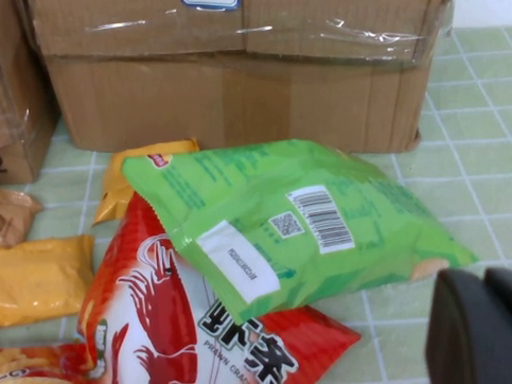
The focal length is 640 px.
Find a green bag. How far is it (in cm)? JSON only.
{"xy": [289, 224], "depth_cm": 32.7}
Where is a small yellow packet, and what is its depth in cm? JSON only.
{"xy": [37, 280], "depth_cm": 40.3}
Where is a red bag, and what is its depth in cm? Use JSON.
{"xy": [155, 326], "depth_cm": 31.4}
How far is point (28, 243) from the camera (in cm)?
42.9
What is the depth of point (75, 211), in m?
0.478
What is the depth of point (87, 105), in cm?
49.0
